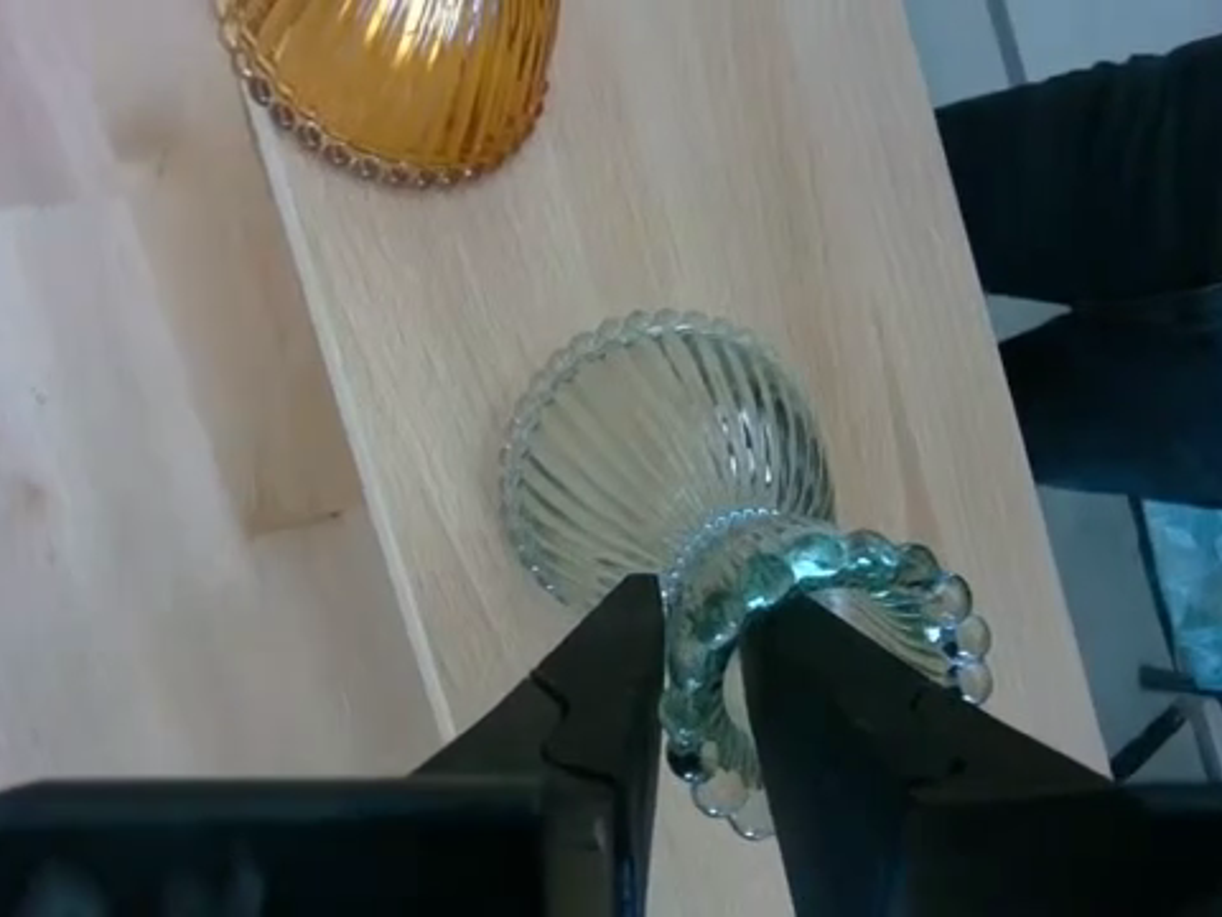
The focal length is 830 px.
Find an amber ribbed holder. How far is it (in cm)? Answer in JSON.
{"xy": [403, 80], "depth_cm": 15.3}
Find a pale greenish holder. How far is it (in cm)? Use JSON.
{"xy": [663, 457], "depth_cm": 14.6}
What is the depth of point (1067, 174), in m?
0.547
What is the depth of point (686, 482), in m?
0.141
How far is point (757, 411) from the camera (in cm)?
14.6
